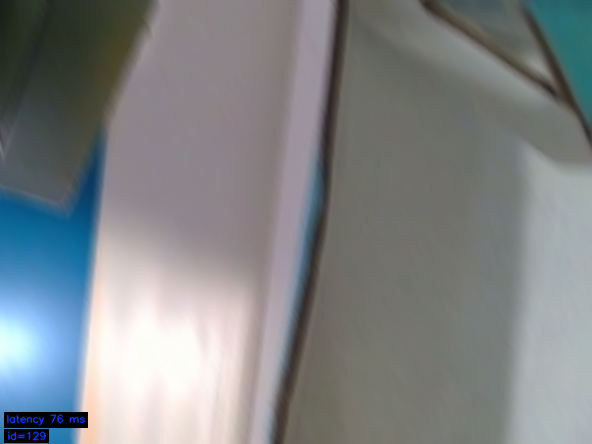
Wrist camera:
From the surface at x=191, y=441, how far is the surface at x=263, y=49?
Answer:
Estimated: 310 mm.
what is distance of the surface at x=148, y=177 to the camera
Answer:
It's roughly 496 mm from the lens.
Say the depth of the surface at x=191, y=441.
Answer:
Roughly 538 mm from the viewpoint.
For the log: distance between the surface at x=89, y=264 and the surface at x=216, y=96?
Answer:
Around 155 mm.
